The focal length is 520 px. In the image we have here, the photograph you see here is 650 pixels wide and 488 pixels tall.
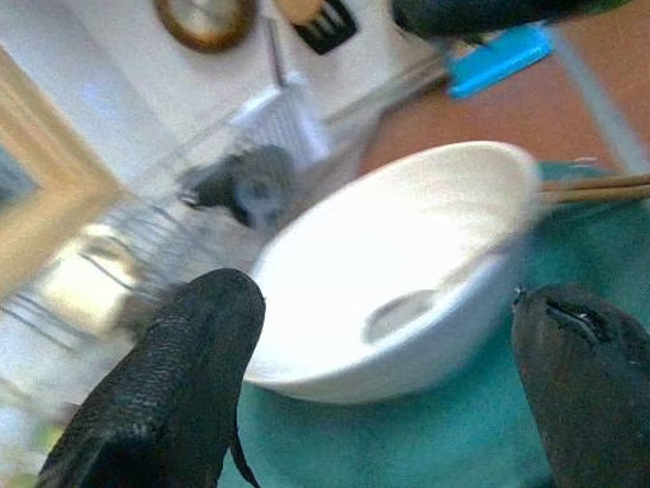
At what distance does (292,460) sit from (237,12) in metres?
0.654

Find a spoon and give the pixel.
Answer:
[417,306]

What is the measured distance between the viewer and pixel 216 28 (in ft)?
2.397

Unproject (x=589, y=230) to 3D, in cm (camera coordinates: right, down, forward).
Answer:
(11.8, -0.6, 22.4)

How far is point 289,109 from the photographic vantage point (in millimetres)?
604

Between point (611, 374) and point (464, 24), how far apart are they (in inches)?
2.97

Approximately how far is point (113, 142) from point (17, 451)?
0.500 metres

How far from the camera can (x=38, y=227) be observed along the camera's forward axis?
623 mm

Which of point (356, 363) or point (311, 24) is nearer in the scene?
point (356, 363)

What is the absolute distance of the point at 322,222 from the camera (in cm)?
31.2

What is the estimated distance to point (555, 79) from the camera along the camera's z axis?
47.4cm

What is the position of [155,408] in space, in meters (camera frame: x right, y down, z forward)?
(-0.020, 0.019, 0.059)

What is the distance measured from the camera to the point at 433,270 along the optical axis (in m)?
0.289

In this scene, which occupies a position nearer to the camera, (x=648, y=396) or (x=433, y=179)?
(x=648, y=396)

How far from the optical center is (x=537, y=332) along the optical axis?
8.9cm

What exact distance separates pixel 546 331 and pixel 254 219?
459 mm

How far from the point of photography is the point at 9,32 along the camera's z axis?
0.687 metres
